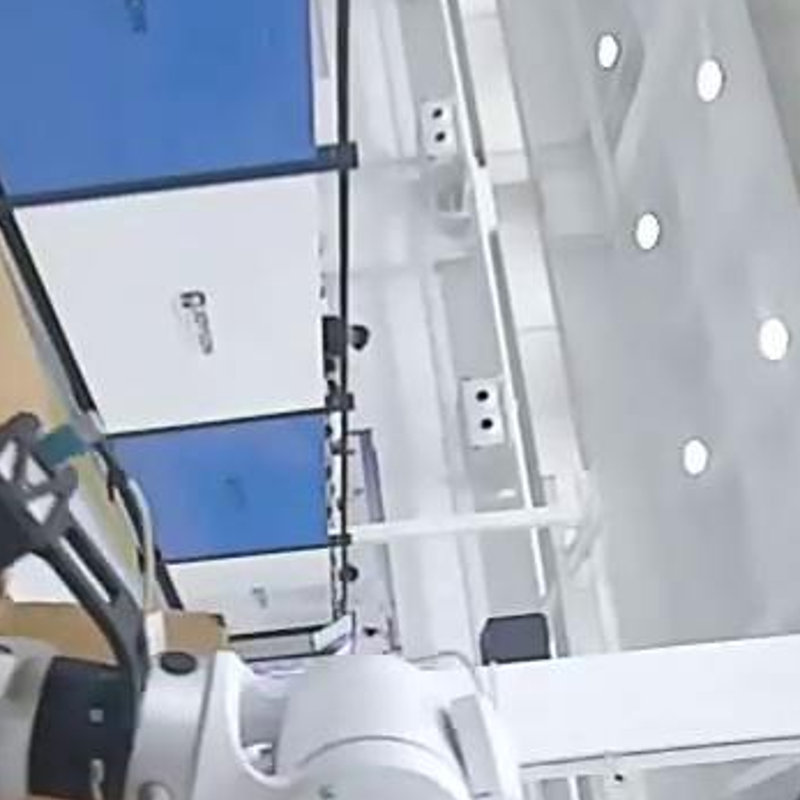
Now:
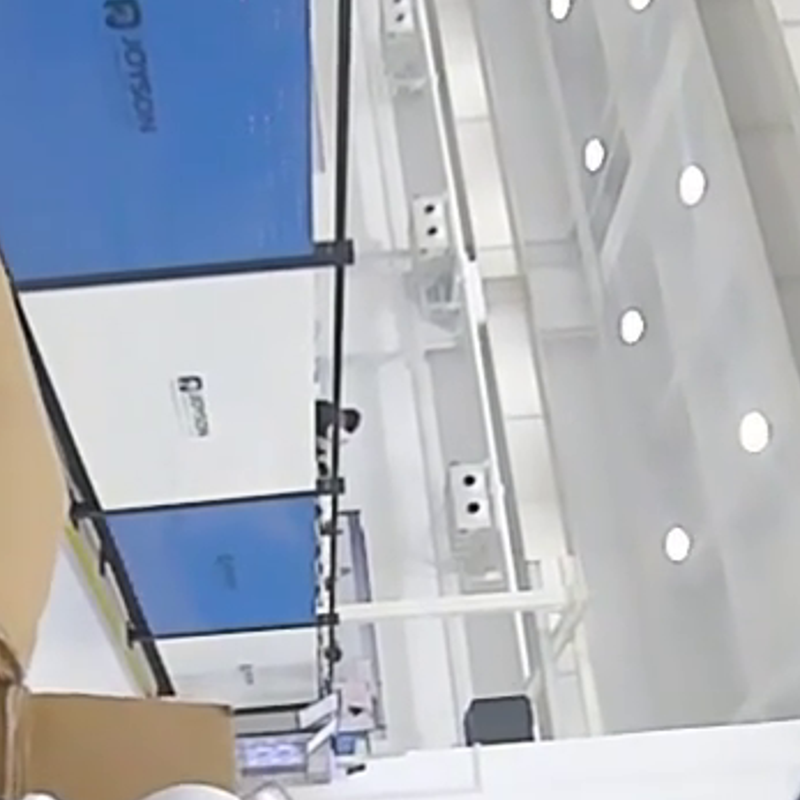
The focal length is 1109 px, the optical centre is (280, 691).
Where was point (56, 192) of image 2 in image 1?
[47, 99]
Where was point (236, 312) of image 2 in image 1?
[237, 223]
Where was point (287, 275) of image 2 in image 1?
[289, 182]
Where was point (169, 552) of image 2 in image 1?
[177, 474]
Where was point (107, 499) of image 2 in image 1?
[111, 421]
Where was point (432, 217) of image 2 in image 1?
[440, 122]
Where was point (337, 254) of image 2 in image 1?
[341, 159]
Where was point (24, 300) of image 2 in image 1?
[14, 211]
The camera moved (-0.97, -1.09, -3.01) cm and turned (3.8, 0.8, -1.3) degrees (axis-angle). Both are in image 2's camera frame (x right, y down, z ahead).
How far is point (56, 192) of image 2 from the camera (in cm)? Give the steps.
In image 1: (47, 99)
Lens distortion: too large to triangulate
Depth ≈ 294.5 cm
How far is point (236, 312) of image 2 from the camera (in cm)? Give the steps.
In image 1: (237, 223)
Lens distortion: small
Without the rotation = (237, 223) rotated by (-3.8, -0.8, 1.3) degrees = (232, 306)
Parallax in y = 306 − 312 = -6 px, too small to triangulate
Depth ≈ 340.8 cm
